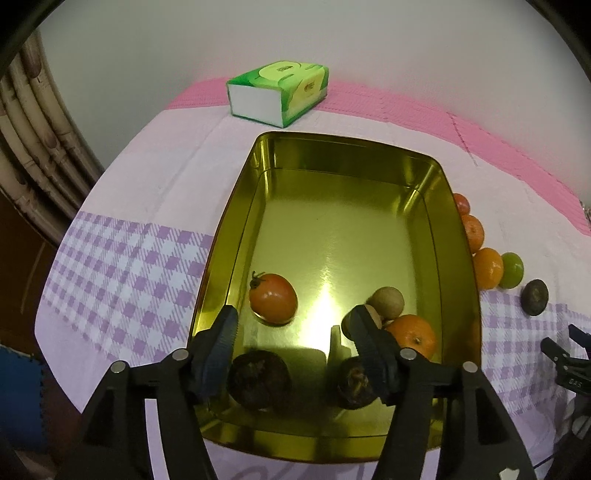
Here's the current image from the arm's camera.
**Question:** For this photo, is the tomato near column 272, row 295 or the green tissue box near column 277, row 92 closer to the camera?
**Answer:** tomato

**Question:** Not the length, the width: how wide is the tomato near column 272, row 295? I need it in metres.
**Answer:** 0.032

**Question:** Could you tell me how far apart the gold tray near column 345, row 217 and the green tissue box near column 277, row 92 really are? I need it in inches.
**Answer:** 6.9

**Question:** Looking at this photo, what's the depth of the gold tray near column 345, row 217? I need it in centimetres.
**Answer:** 19.7

